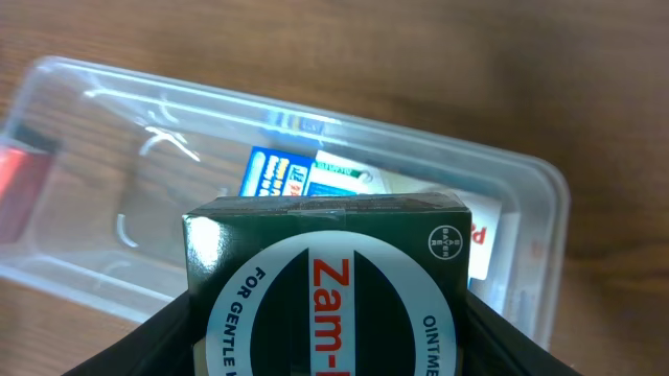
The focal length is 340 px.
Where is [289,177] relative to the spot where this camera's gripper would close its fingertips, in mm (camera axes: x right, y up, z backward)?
(-30, 42, -146)

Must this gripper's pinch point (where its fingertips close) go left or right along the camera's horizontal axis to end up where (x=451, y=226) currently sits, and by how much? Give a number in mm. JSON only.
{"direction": "right", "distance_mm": 26}

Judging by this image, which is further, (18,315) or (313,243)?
(18,315)

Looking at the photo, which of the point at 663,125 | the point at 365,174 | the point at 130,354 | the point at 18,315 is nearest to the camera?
the point at 130,354

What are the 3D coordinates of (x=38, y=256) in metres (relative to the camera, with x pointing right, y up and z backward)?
(-0.252, -0.060, -0.288)

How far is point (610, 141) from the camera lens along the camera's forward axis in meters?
0.260

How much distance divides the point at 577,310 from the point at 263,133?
0.275m

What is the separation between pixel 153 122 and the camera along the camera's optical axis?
0.976ft

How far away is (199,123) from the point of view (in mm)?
293

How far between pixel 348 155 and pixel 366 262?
0.479 ft

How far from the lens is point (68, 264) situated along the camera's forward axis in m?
0.284

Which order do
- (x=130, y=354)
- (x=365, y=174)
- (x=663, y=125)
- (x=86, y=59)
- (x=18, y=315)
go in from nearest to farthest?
(x=130, y=354) → (x=365, y=174) → (x=663, y=125) → (x=18, y=315) → (x=86, y=59)

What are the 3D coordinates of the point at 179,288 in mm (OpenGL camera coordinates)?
(-123, -83, -273)

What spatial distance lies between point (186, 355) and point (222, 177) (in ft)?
0.731

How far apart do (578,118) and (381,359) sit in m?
0.280

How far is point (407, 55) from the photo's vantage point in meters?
0.286

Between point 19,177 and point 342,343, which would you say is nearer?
point 342,343

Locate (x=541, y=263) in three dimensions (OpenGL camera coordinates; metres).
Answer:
(0.157, -0.057, -0.251)

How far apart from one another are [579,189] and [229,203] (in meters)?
0.273

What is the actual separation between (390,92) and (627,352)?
0.256 meters

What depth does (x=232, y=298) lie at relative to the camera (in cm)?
7.3

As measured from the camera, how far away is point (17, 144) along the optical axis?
12.07 inches

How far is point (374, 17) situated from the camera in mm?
294

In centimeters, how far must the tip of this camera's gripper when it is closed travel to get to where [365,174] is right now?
12.5

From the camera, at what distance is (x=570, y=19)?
0.277m

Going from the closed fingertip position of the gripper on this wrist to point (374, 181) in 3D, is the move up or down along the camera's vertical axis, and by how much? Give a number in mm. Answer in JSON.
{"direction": "up", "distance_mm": 38}
